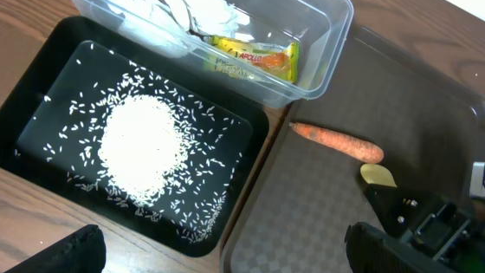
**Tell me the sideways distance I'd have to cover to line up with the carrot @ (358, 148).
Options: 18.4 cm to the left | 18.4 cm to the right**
18.4 cm to the right

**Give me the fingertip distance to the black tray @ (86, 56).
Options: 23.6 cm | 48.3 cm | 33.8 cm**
33.8 cm

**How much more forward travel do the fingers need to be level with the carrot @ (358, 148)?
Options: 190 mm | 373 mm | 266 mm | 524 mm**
266 mm

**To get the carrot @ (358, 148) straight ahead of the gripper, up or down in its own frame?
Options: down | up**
down

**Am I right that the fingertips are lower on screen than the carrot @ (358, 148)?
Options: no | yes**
yes

